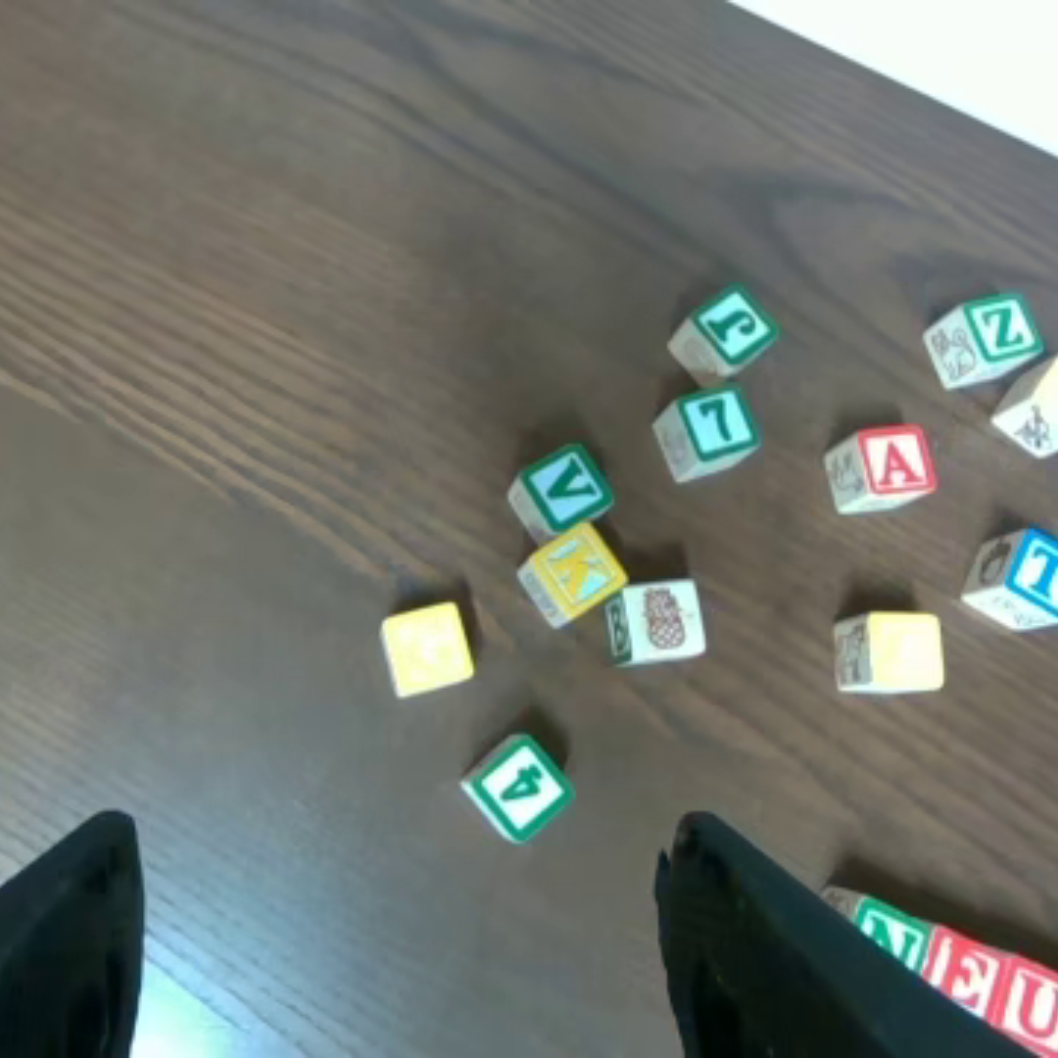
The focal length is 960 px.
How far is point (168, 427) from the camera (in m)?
0.418
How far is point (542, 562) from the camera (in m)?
0.382
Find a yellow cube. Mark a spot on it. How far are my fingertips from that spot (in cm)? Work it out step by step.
Where the fingertips would meet: at (385, 868), depth ≈ 9.5 cm
Yellow cube: at (424, 633), depth ≈ 37.3 cm
Forward = object depth − fingertip depth = 37.3 − 9.5 = 27.8 cm
Right of the fingertips ≈ 1.3 cm
Down from the fingertips ≈ 0.6 cm
Straight-line distance = √(forward² + right² + down²) = √(27.8² + 1.3² + 0.6²) = 27.8 cm
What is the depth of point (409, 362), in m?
0.431
